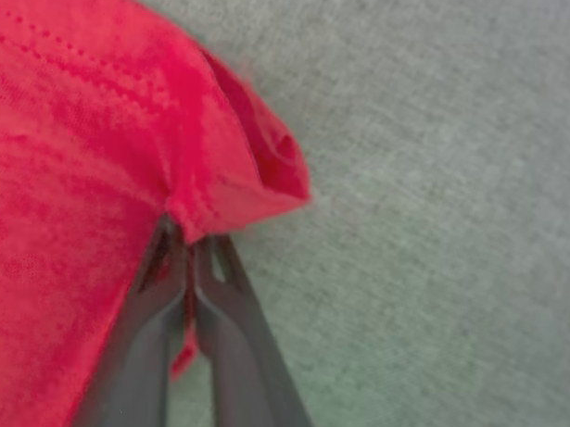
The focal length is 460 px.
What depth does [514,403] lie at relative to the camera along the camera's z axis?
0.375ft

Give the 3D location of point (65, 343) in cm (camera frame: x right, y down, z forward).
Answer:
(-4.7, 2.9, 9.3)

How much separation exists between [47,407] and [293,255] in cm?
6.3

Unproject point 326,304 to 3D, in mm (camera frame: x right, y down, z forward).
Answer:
(8, 19, 98)

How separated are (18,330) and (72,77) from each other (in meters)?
0.056

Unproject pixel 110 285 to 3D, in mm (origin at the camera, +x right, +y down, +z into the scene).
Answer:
(-37, 16, 94)

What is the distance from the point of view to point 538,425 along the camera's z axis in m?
0.118

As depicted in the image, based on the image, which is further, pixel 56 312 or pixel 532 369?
pixel 532 369

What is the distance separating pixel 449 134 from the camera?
9.9 cm

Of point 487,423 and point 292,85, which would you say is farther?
point 487,423

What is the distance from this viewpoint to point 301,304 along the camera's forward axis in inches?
3.81

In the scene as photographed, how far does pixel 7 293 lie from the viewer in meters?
0.089

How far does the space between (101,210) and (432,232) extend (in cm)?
6.8

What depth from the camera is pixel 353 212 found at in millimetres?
96

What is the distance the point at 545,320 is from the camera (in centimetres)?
11.3

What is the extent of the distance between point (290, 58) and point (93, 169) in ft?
0.150

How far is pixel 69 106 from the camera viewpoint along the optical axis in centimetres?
8.6

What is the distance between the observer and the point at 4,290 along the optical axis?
8.9 cm

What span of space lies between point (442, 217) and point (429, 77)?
2.8 centimetres

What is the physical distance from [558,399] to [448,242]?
49mm

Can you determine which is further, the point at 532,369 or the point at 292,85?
the point at 532,369
